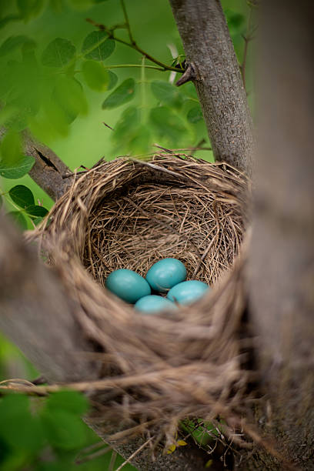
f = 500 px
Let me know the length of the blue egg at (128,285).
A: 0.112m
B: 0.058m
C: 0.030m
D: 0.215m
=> C: 0.030m
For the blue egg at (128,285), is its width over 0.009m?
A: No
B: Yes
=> B: Yes
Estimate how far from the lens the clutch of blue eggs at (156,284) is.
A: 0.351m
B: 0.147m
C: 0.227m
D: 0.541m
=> A: 0.351m
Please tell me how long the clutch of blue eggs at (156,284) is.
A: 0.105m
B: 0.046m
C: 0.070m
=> C: 0.070m
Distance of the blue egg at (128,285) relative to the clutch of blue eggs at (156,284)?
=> 0.026m
